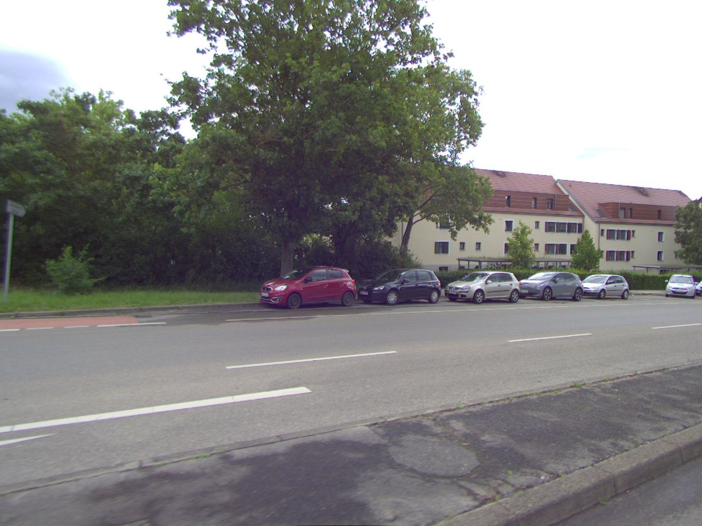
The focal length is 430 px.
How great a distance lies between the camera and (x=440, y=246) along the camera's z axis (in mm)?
51503

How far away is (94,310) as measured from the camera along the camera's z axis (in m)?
12.4

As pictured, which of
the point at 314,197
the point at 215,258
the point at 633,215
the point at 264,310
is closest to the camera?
the point at 264,310

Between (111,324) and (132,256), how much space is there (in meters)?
12.3

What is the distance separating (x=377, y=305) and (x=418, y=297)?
17.0ft

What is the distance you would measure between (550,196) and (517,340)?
55426mm

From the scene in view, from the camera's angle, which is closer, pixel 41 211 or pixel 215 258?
pixel 41 211

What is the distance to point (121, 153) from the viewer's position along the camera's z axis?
70.2 ft

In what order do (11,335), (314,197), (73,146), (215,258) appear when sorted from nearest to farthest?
(11,335) < (314,197) < (73,146) < (215,258)

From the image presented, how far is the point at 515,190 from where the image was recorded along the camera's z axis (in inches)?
2199

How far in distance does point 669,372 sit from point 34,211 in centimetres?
2372

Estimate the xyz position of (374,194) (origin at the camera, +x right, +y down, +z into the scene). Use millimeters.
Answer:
(1108, -3142, 20698)

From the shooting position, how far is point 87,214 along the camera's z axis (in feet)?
65.2

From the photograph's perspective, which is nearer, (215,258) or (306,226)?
(306,226)

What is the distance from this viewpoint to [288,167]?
1782 cm

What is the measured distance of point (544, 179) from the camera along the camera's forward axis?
6362 cm

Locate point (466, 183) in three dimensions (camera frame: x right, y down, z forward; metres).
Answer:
(8.69, -5.74, 32.56)

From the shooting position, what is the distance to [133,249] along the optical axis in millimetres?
21563

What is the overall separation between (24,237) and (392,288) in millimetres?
16113

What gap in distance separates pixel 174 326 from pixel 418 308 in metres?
8.35

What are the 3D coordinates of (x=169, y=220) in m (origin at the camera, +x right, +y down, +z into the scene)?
(-9.16, -2.06, 21.74)

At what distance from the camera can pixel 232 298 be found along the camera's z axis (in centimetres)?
1586

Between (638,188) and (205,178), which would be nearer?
(205,178)
